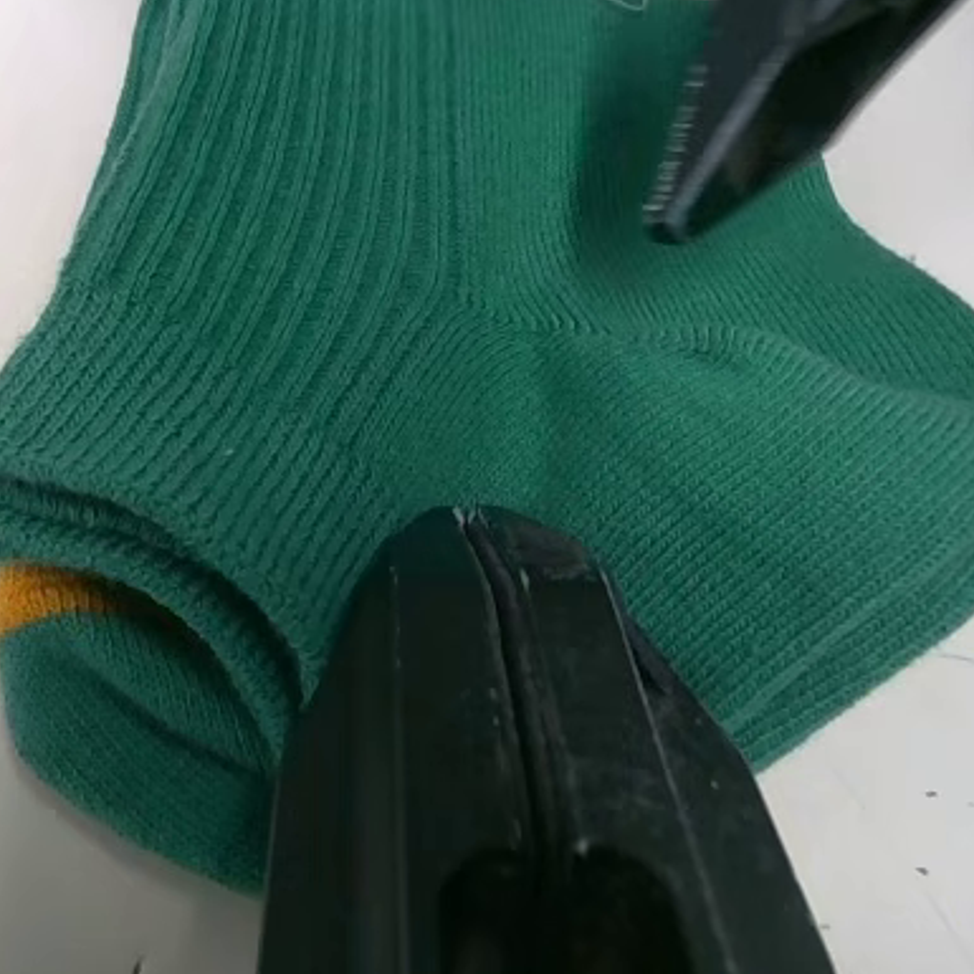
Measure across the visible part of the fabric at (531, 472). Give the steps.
Physical span ≈ 9.1 cm
Endpoints: (58, 278), (936, 638)
Span in the image = √((936 - 58)² + (638 - 278)²) = 949 px
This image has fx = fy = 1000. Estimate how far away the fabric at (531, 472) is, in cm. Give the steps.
Distance from the camera = focal length × physical span / span in the image = 1000 × 9.1 / 949 = 9.6 cm
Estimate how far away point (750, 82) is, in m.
0.101
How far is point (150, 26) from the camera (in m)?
0.117
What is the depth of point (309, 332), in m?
0.098
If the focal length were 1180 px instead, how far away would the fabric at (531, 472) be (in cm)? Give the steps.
Distance from the camera = focal length × physical span / span in the image = 1180 × 9.1 / 949 = 11.3 cm
